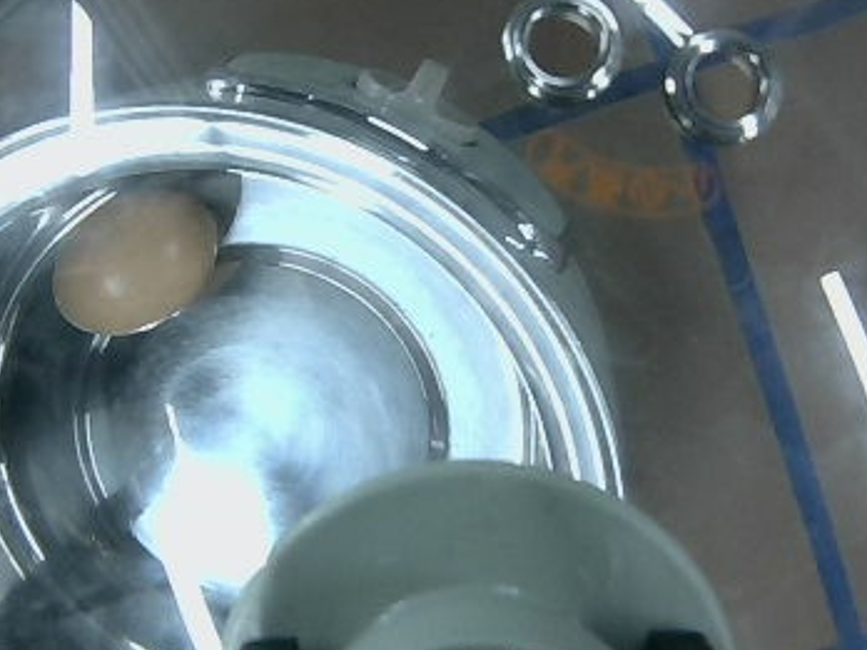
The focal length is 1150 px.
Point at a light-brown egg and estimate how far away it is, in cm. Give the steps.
Pixel: (138, 257)
Edge pixels: (56, 263), (213, 263)
Size in the image = 213 − 56 = 157 px
Real size ≈ 5.0 cm
Distance from the camera = focal length × real size ÷ size in the image = 1150 × 5.0 ÷ 157 = 36.6 cm
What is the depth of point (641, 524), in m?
0.16
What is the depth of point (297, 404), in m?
0.40
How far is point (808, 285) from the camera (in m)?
0.42
